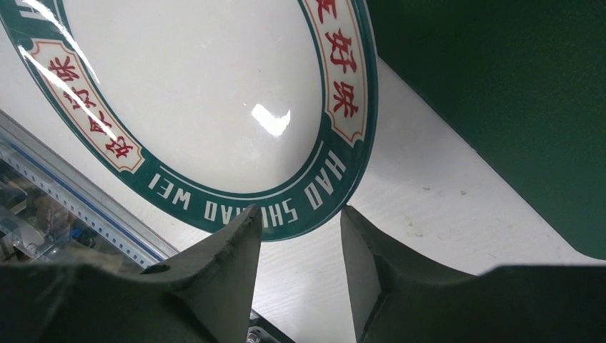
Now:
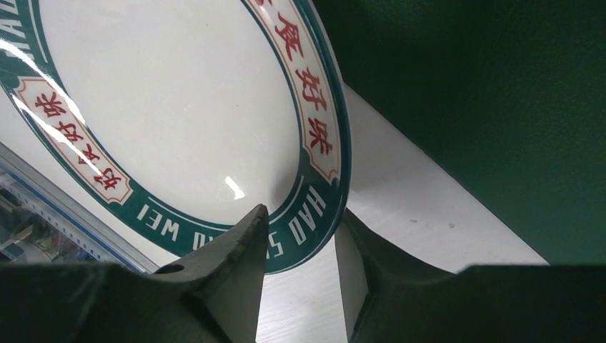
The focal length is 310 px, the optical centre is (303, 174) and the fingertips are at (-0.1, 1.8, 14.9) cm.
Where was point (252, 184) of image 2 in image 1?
[268, 152]
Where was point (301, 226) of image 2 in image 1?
[317, 191]
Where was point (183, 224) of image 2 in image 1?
[195, 193]
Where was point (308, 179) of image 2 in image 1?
[328, 143]
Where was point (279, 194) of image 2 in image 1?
[294, 162]
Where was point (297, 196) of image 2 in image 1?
[315, 162]
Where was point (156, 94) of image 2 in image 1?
[175, 57]
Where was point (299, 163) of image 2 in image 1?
[320, 128]
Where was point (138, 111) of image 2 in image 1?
[155, 75]
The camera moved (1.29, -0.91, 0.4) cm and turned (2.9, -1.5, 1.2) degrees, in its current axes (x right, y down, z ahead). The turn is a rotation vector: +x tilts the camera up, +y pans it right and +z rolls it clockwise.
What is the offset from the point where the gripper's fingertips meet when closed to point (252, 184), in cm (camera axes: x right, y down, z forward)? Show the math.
Same point in image 1: (268, 152)
Lens distortion: small
With the camera's turn undone = (268, 152) rotated by (-2.9, 1.5, -1.2) degrees = (276, 168)
Shift in x = 276 - 252 = 24 px
Pixels from centre = 276 - 303 = -27 px
Depth = (focal length · move right - pixels from centre · move ahead) / shift = (310 · 1.29 - (-27) · 0.4) / 24 = (399.9 - (-10.8)) / 24 = 410.7 / 24 = 17.1 cm
Right of the camera = (x - centre x) · depth / focal length = (252 - 303) · 17.1 / 310 = -2.8 cm
Down from the camera = (y - centre y) · depth / focal length = (184 - 174) · 17.1 / 310 = 0.6 cm
From the fingertips = (right, down, depth) - fingertips = (-2.8, 0.6, 17.1) - (-0.1, 1.8, 14.9) = (-2.7, -1.2, 2.2) cm
Between the fingers? no
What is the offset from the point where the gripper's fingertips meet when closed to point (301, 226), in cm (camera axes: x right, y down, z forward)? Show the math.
Same point in image 1: (317, 191)
Lens distortion: small
With the camera's turn undone = (317, 191) rotated by (-2.9, 1.5, -1.2) degrees = (326, 206)
Shift in x = 326 - 301 = 25 px
Pixels from centre = 326 - 303 = 23 px
Depth = (focal length · move right - pixels from centre · move ahead) / shift = (310 · 1.29 - 23 · 0.4) / 25 = (399.9 - 9.2) / 25 = 390.7 / 25 = 15.6 cm
Right of the camera = (x - centre x) · depth / focal length = (301 - 303) · 15.6 / 310 = -0.1 cm
Down from the camera = (y - centre y) · depth / focal length = (226 - 174) · 15.6 / 310 = 2.6 cm
From the fingertips = (right, down, depth) - fingertips = (-0.1, 2.6, 15.6) - (-0.1, 1.8, 14.9) = (0.0, 0.8, 0.7) cm
Between the fingers? maybe
